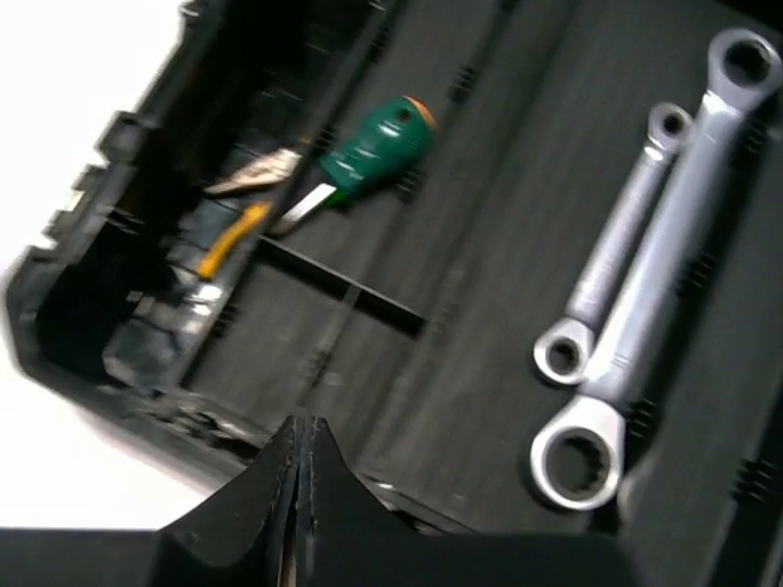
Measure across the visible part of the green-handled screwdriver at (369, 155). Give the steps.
Physical size ≈ 10.2 cm
Edge pixels: (271, 234), (428, 109)
Size in pixels = √((428 - 271)² + (234 - 109)²) = 201 px
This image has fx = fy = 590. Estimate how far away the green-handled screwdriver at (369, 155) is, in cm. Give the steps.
Distance from the camera = focal length × physical size / size in pixels = 590 × 10.2 / 201 = 29.9 cm
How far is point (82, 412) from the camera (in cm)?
43.5
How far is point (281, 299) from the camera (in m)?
0.306
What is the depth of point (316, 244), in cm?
31.0
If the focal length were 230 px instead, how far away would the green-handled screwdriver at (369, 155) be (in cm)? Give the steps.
Distance from the camera = focal length × physical size / size in pixels = 230 × 10.2 / 201 = 11.7 cm
